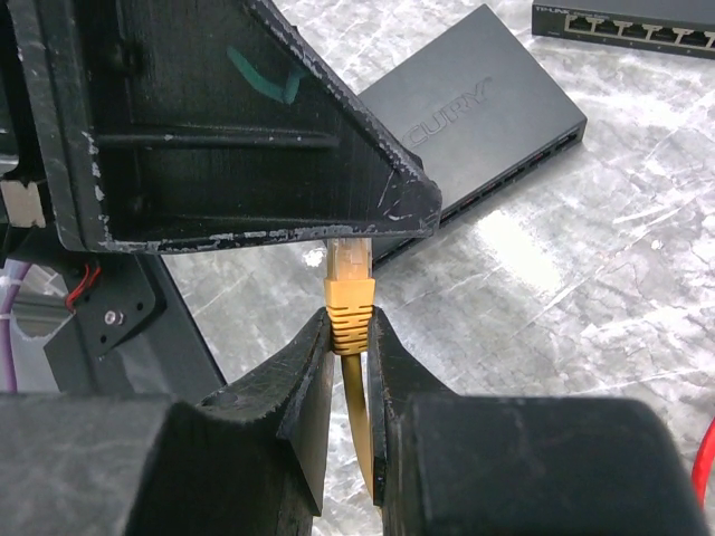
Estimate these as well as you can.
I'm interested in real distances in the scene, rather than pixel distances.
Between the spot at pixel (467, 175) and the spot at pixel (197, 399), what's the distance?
~22.9 cm

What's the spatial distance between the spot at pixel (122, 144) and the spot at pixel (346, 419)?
21.4 cm or so.

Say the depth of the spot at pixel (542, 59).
About 27.0 cm.

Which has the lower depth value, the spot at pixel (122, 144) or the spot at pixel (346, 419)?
That would be the spot at pixel (122, 144).

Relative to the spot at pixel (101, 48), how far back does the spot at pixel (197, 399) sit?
By about 21.6 cm.

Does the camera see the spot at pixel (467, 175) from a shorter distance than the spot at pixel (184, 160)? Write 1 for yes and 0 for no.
0

